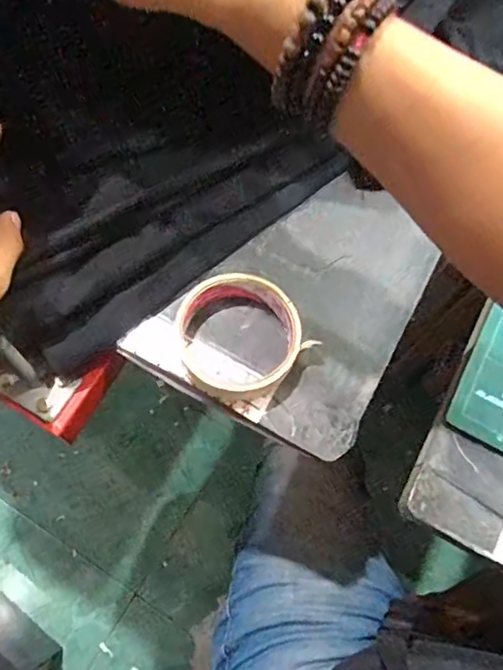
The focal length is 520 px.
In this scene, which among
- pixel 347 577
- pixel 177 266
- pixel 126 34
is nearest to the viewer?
pixel 126 34

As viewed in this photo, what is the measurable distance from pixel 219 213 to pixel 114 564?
0.965 metres

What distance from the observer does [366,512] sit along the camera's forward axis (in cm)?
56.7

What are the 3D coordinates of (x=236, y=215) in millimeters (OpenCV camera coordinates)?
(-12, -94, 418)

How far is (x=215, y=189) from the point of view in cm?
40.8

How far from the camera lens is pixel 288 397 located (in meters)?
0.373

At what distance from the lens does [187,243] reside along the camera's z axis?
1.342 ft

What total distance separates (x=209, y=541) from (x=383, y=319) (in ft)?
2.961

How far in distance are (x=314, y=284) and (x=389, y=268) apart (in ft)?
0.196

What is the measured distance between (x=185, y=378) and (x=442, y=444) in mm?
185

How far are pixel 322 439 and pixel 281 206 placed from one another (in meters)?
0.188

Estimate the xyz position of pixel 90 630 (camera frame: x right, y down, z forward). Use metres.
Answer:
(-0.340, 0.628, 1.071)

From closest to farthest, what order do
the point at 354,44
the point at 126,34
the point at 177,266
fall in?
1. the point at 354,44
2. the point at 126,34
3. the point at 177,266

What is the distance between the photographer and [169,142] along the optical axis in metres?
0.386

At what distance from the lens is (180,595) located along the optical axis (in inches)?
43.29

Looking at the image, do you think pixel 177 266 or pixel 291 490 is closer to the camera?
pixel 177 266

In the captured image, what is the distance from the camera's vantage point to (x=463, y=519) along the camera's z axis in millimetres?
348

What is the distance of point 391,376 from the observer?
58.1 cm

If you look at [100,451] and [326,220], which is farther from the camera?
[100,451]

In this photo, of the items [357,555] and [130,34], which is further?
[357,555]

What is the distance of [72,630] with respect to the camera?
1.068 meters

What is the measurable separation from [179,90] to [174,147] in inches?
1.49

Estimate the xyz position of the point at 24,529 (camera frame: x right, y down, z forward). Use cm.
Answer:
(-50.4, 43.3, 112.8)
